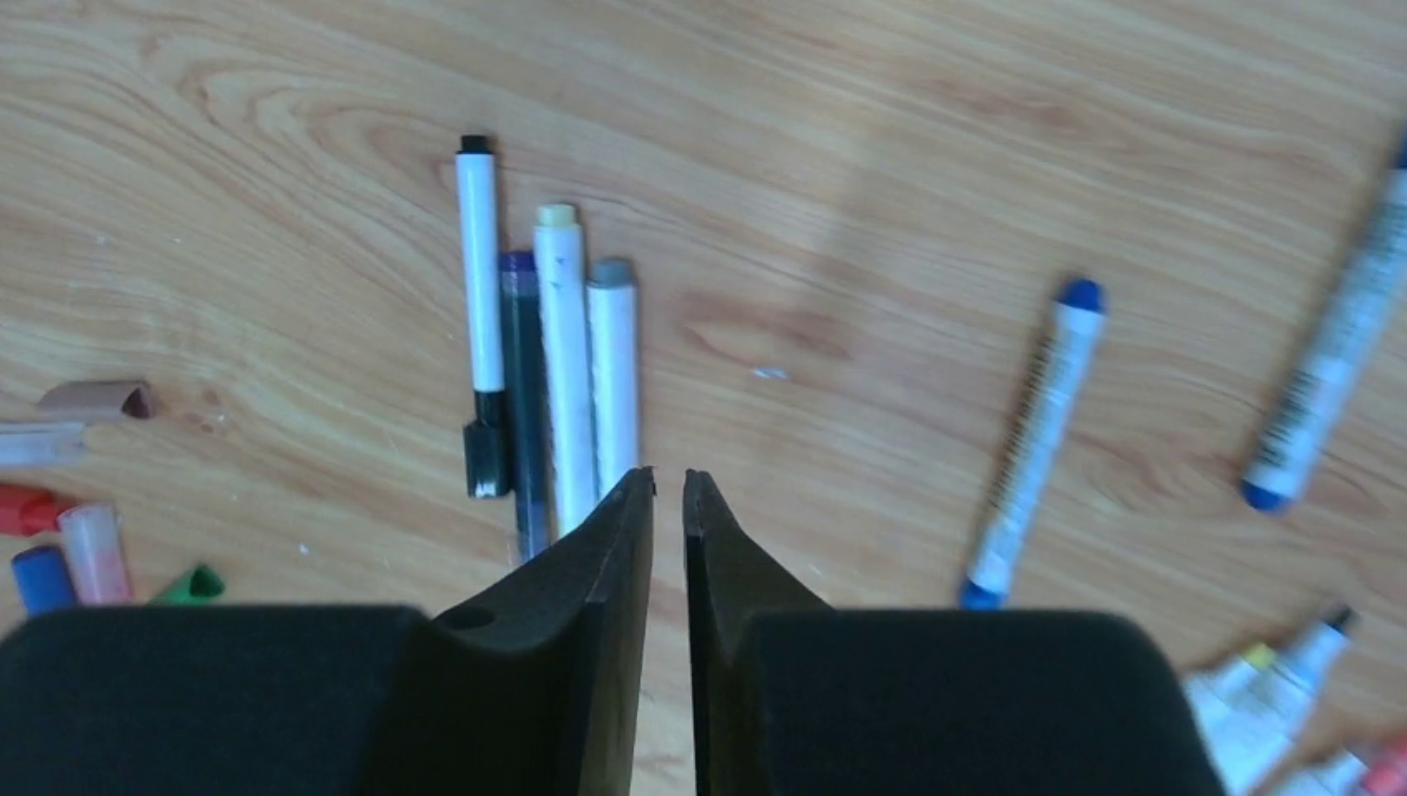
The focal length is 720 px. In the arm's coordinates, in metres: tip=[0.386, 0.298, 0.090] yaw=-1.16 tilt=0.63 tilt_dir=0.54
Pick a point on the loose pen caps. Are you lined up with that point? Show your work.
Loose pen caps: at (95, 553)
Going straight down, the gripper lands at: (698, 405)
Offset right in the image ~ -0.207 m
Offset up in the image ~ -0.058 m
Image right, in the arm's axes = (cos(yaw), sin(yaw)) = (cos(-1.16), sin(-1.16)) = (0.399, -0.917)
Image up, in the arm's axes = (-sin(yaw), cos(yaw)) = (0.917, 0.399)
Move = offset right * image right + offset up * image up = -0.207 * (0.399, -0.917) + (-0.058) * (0.917, 0.399) = (-0.136, 0.167) m
Goal = tip + move = (0.386, 0.298) + (-0.136, 0.167) = (0.250, 0.465) m
Length of the move = sqrt((-0.136)**2 + 0.167**2) = 0.215 m
Lined up (within 0.02 m)? 0.215 >= 0.02, so no
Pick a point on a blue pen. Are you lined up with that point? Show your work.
Blue pen: at (1031, 441)
Going straight down, the gripper lands at: (698, 405)
Offset right in the image ~ 0.093 m
Offset up in the image ~ -0.006 m
Image right, in the arm's axes = (cos(yaw), sin(yaw)) = (cos(-1.16), sin(-1.16)) = (0.399, -0.917)
Image up, in the arm's axes = (-sin(yaw), cos(yaw)) = (0.917, 0.399)
Move = offset right * image right + offset up * image up = 0.093 * (0.399, -0.917) + (-0.006) * (0.917, 0.399) = (0.032, -0.088) m
Goal = tip + move = (0.386, 0.298) + (0.032, -0.088) = (0.418, 0.210) m
Length of the move = sqrt(0.032**2 + (-0.088)**2) = 0.094 m
Lined up (within 0.02 m)? 0.094 >= 0.02, so no
